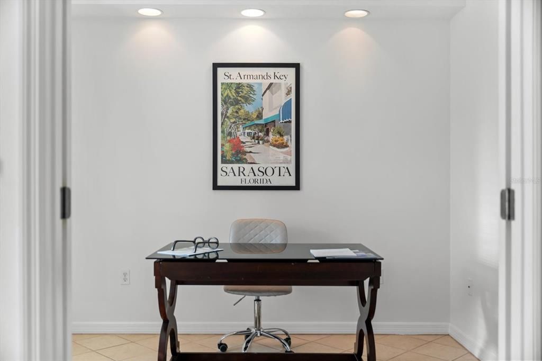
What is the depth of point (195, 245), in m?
3.049
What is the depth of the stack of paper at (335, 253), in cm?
283.3
